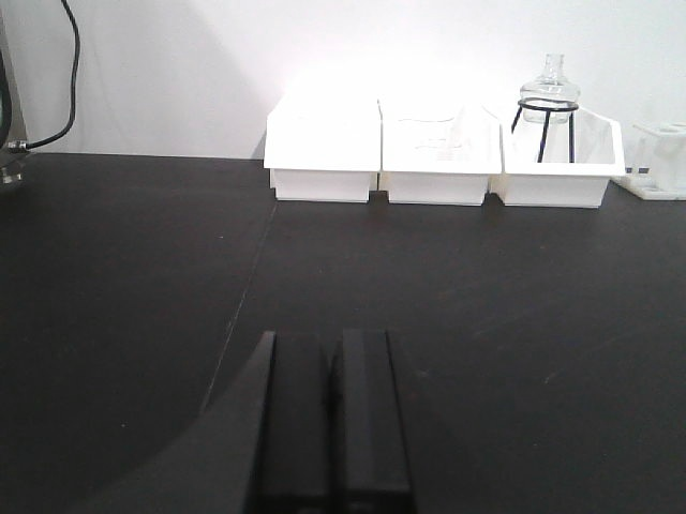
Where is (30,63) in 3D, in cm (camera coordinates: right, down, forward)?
(-48.2, -27.8, 85.5)

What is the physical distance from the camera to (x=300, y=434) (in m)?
0.084

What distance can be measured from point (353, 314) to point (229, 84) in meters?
0.540

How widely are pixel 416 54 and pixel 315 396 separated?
82.2cm

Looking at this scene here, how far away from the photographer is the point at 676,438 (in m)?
0.341

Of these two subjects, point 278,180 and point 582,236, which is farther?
point 278,180

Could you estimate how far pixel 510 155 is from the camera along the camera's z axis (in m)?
0.688

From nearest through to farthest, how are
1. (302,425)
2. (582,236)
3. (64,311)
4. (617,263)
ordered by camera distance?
(302,425) < (64,311) < (617,263) < (582,236)

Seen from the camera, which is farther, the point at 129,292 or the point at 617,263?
the point at 617,263

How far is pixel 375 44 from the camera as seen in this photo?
83.3 cm

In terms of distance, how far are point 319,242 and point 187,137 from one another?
41.6cm

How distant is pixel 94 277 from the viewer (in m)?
0.519

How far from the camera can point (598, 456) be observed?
1.070 feet

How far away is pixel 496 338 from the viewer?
0.438 m

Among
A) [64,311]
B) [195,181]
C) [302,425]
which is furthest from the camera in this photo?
[195,181]

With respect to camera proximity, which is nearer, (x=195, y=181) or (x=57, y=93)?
(x=195, y=181)

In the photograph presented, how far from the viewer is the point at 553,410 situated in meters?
0.363

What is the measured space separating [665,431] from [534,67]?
643 mm

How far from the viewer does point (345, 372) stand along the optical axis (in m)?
0.097

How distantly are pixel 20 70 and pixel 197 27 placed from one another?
30.0 cm

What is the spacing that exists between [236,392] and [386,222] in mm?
581

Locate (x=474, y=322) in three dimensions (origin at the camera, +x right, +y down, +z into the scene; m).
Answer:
(0.124, 0.075, 0.460)

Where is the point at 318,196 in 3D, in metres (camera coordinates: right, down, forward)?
(-0.017, -0.055, 0.725)
